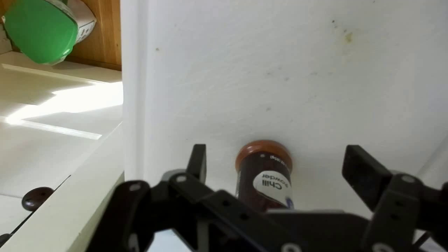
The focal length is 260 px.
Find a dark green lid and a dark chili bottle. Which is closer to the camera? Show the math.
Dark green lid: pixel (41, 29), depth ≈ 94.7 cm
Dark chili bottle: pixel (263, 163), depth ≈ 19.5 cm
Compare the depths: 19.5 < 94.7
Closer to the camera: dark chili bottle
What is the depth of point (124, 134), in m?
0.245
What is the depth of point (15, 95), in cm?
90.0
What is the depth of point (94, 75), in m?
1.107
